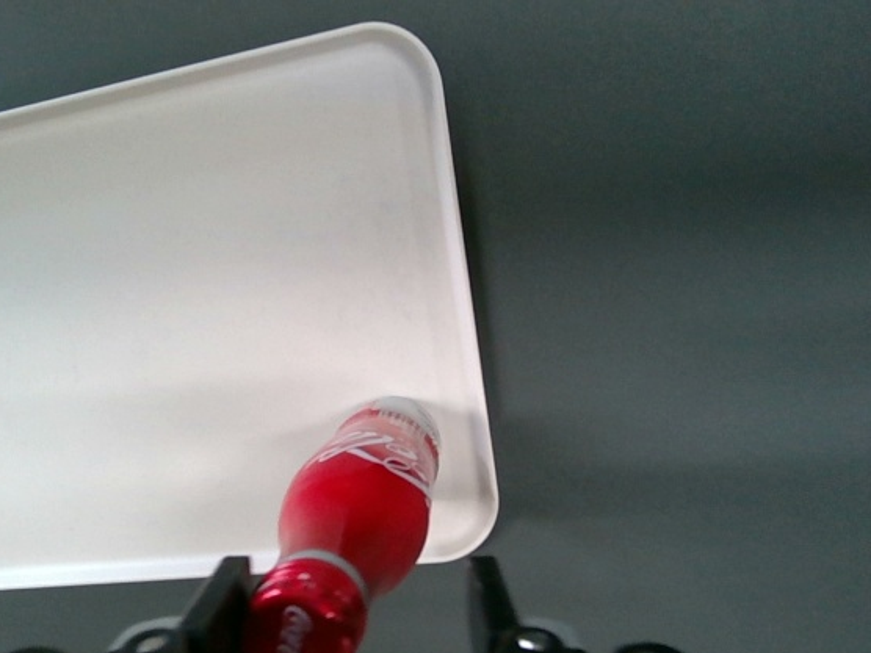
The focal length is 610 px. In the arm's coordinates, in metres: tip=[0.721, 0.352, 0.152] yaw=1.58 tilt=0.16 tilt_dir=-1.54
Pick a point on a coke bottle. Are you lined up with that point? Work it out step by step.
Coke bottle: at (359, 508)
Where the gripper would land: (351, 583)
Offset right in the picture ≈ -0.002 m
Offset up in the picture ≈ 0.013 m
Picture right, in the arm's axes = (cos(yaw), sin(yaw)) = (cos(1.58), sin(1.58)) = (-0.009, 1.000)
Picture up, in the arm's axes = (-sin(yaw), cos(yaw)) = (-1.000, -0.009)
Move = offset right · picture right + offset up · picture up = -0.002 · (-0.009, 1.000) + 0.013 · (-1.000, -0.009) = (-0.013, -0.002) m
New position = tip + move = (0.721, 0.352) + (-0.013, -0.002) = (0.708, 0.350) m
Distance to move = √((-0.013)² + (-0.002)²) = 0.013 m
Lined up (within 0.02 m)? 0.013 < 0.02, so yes
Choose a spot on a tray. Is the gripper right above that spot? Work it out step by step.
Tray: at (163, 313)
Where the gripper would land: (351, 583)
Offset right in the picture ≈ -0.139 m
Offset up in the picture ≈ 0.066 m
Picture right, in the arm's axes = (cos(yaw), sin(yaw)) = (cos(1.58), sin(1.58)) = (-0.009, 1.000)
Picture up, in the arm's axes = (-sin(yaw), cos(yaw)) = (-1.000, -0.009)
Move = offset right · picture right + offset up · picture up = -0.139 · (-0.009, 1.000) + 0.066 · (-1.000, -0.009) = (-0.065, -0.140) m
New position = tip + move = (0.721, 0.352) + (-0.065, -0.140) = (0.656, 0.212) m
Distance to move = √((-0.065)² + (-0.140)²) = 0.154 m
Lined up (within 0.02 m)? 0.154 ≥ 0.02, so no
